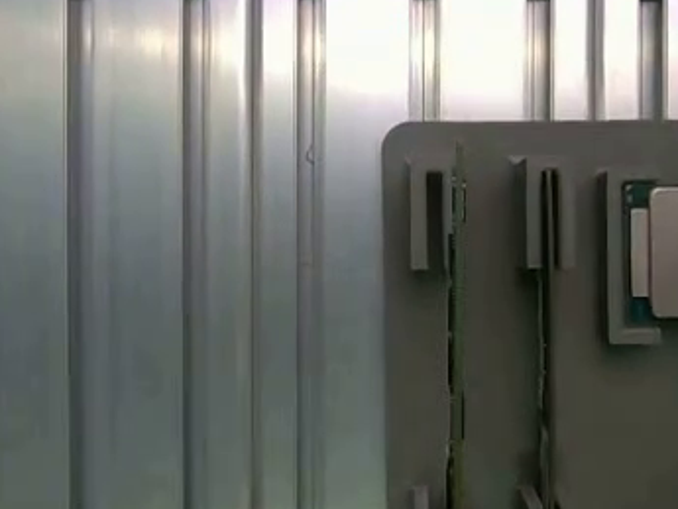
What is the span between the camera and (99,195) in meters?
0.277

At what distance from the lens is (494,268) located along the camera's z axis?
0.846 feet

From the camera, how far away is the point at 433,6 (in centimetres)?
27.0

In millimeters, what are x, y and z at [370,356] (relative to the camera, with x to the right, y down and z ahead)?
(11, 35, 267)

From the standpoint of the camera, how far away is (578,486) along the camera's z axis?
256 mm

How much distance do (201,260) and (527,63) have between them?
132 millimetres

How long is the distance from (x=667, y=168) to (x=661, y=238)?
0.029 m

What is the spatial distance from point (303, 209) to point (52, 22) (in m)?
0.108

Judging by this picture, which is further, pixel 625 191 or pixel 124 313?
pixel 124 313

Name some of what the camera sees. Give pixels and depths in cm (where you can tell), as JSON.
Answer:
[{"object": "ram", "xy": [456, 368]}, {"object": "grey holder", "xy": [677, 447], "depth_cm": 25.3}]

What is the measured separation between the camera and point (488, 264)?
258 mm

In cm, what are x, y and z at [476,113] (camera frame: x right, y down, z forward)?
(4.8, -4.9, 26.5)

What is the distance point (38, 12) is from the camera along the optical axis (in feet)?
0.912

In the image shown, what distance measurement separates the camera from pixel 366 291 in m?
0.267

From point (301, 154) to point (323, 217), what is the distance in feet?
0.076

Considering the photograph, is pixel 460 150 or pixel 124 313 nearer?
pixel 460 150

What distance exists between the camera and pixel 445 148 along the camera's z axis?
260 mm
